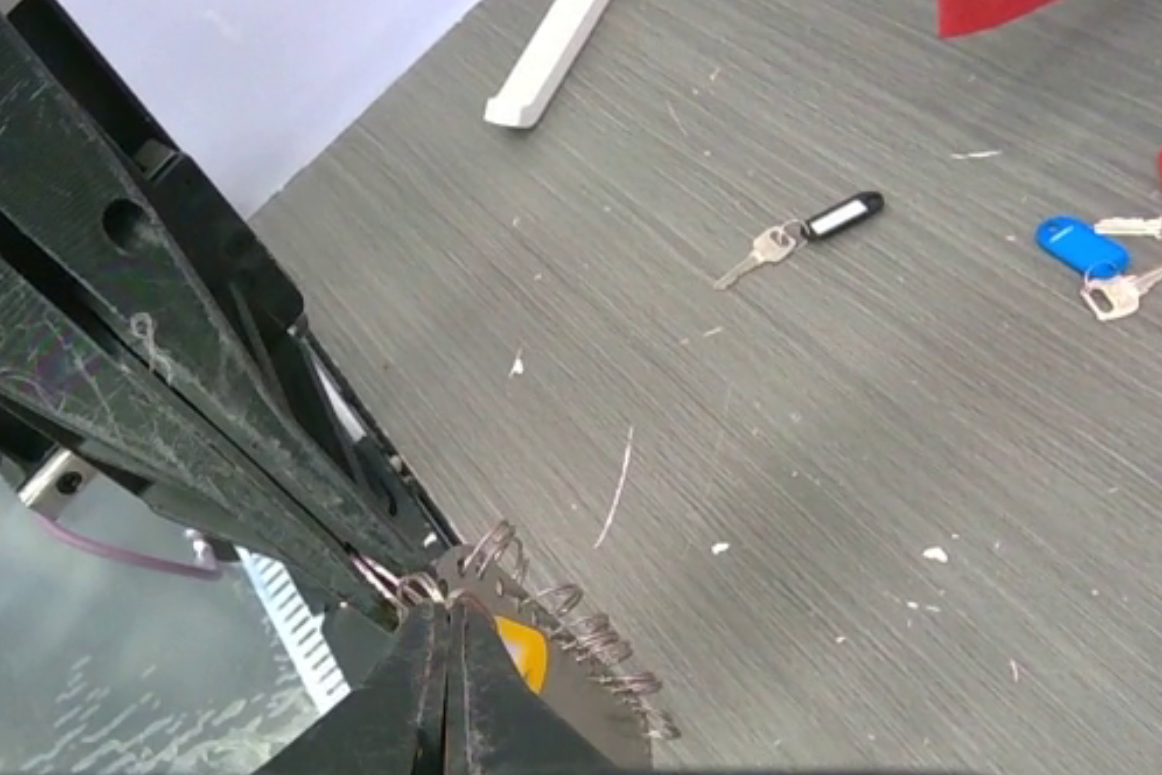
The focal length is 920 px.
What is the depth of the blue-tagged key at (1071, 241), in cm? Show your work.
True size ~ 4.6 cm
Endpoints: (1043, 224), (1120, 271)
Apparent size = sqrt((1120 - 1043)**2 + (271 - 224)**2) = 90 px
Distance from the camera = focal length * true size / apparent size = 920 * 4.6 / 90 = 47.0 cm
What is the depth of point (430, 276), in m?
0.68
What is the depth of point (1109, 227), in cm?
46.8
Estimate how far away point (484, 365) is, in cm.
62.4
